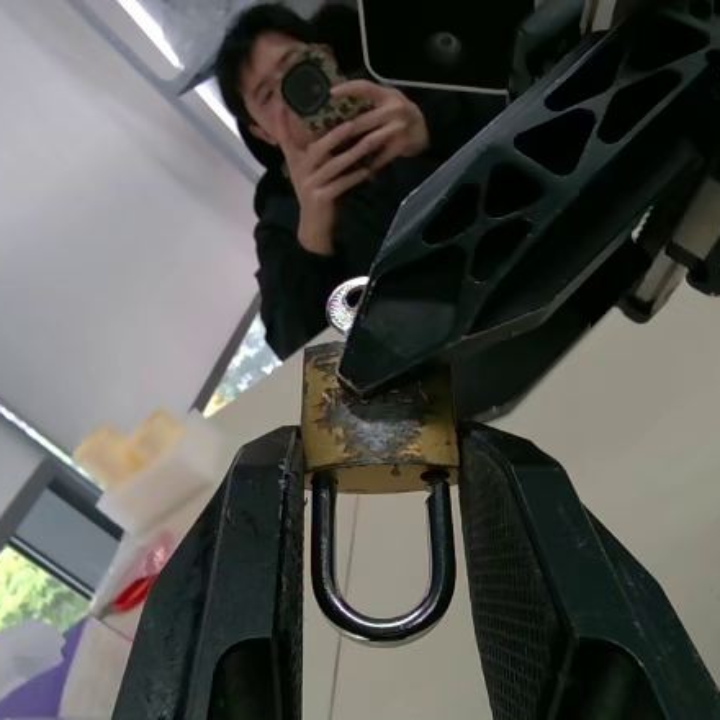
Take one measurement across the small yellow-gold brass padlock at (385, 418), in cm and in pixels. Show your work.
Real size ≈ 2.3 cm
Edge pixels: (301, 418), (454, 418)
Size in the image = 454 - 301 = 153 px
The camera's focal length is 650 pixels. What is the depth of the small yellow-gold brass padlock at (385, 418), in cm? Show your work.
Distance = focal length × real size / size in the image = 650 × 2.3 / 153 = 9.8 cm
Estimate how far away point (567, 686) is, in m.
0.061
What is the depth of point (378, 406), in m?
0.099
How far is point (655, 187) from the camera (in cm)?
8.9
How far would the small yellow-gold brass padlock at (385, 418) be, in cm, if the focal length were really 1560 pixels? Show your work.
Distance = focal length × real size / size in the image = 1560 × 2.3 / 153 = 23.5 cm
